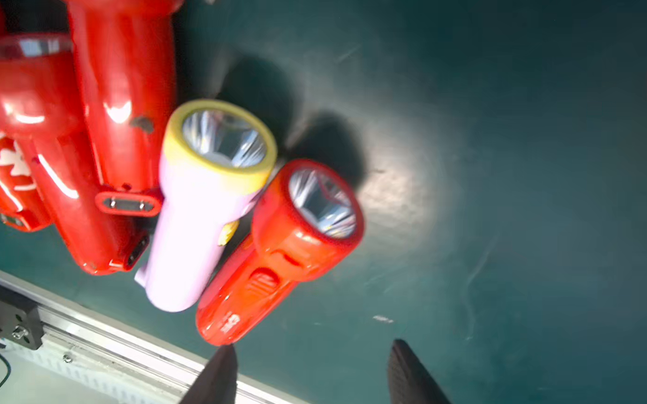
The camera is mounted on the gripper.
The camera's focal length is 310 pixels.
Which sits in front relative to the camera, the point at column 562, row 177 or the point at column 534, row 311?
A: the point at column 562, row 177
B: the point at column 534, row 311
A
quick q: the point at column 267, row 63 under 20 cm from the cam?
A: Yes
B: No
A
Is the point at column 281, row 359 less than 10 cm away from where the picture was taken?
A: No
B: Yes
A
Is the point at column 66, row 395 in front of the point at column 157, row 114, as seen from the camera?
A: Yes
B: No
B
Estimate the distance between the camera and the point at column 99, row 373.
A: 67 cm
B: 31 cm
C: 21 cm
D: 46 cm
B
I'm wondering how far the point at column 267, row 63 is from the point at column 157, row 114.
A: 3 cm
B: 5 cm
B
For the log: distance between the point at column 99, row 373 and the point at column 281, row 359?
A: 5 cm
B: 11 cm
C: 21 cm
C
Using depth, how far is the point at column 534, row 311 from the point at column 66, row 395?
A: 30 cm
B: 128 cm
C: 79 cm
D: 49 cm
D
